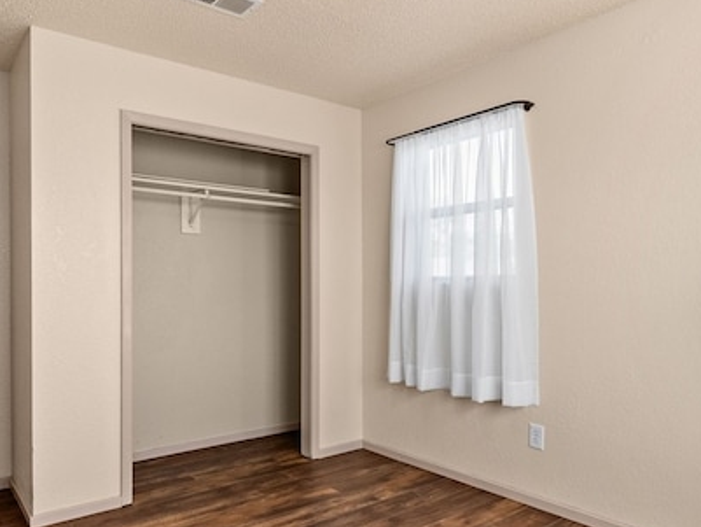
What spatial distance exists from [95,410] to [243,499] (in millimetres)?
942

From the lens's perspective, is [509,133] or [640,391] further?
[509,133]

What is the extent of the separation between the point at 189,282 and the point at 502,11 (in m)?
2.66

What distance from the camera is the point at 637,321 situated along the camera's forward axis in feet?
8.94

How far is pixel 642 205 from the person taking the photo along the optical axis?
274 centimetres

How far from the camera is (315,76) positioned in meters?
3.61

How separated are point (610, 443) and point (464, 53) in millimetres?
2175

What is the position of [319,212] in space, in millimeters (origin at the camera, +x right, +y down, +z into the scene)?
(-225, -342, 4020)

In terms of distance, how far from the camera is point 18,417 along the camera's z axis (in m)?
3.09

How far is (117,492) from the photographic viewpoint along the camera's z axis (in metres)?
2.98

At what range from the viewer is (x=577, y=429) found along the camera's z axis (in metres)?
2.91

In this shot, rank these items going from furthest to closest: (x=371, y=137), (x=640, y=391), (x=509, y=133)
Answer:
1. (x=371, y=137)
2. (x=509, y=133)
3. (x=640, y=391)

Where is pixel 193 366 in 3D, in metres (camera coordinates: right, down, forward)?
(-1.17, 0.76, 4.17)

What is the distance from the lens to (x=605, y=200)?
2870 mm

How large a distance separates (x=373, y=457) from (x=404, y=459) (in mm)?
243

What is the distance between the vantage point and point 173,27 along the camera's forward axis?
115 inches

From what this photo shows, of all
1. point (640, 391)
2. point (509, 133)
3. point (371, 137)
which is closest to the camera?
point (640, 391)

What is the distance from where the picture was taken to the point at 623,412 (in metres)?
2.74

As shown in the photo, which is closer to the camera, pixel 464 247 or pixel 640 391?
pixel 640 391

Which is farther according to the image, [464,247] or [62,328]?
[464,247]

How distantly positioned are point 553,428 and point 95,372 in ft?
7.95

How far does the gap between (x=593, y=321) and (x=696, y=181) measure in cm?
75

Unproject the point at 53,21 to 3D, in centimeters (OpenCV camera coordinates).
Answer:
(-145, -117, 283)
